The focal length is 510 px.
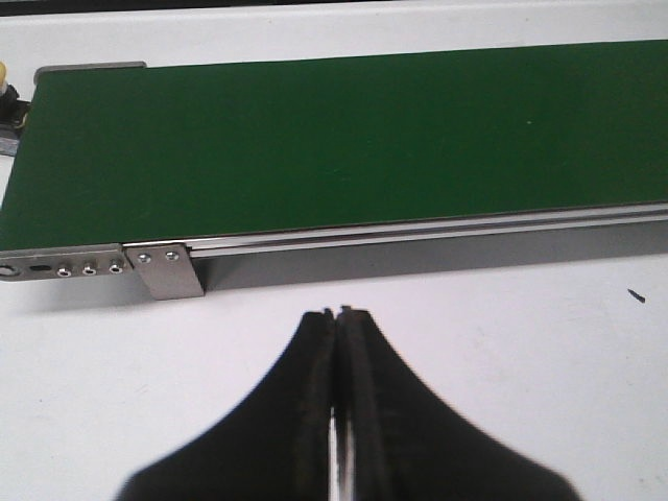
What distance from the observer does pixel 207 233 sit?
301 mm

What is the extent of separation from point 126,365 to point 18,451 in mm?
72

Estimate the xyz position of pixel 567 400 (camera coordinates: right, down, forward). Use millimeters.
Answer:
(145, 108, 322)

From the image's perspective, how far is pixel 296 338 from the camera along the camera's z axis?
10.4cm

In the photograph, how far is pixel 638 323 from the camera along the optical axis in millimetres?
351

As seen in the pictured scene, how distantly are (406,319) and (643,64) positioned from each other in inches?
10.40

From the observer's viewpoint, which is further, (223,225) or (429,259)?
(429,259)

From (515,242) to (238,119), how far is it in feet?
0.72

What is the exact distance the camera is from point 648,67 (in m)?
0.39

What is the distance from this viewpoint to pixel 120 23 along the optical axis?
0.51m

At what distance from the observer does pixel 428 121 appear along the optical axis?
353 millimetres

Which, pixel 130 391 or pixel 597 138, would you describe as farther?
pixel 597 138

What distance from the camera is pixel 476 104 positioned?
0.36 m

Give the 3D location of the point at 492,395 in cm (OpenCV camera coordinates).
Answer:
(9.9, 10.5, 32.3)

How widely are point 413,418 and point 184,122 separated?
0.31m

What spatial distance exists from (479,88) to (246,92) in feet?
0.55

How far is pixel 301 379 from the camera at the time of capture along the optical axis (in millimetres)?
85

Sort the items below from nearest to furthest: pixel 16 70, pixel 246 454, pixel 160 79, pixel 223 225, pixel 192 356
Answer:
pixel 246 454, pixel 223 225, pixel 192 356, pixel 160 79, pixel 16 70

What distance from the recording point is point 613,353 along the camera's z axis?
1.112 feet

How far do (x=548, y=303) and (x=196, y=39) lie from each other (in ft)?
1.29

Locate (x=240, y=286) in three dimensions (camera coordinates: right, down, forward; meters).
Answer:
(-0.066, 0.042, 0.359)

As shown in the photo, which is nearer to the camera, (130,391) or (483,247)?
(130,391)

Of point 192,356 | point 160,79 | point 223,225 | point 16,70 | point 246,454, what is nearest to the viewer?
point 246,454
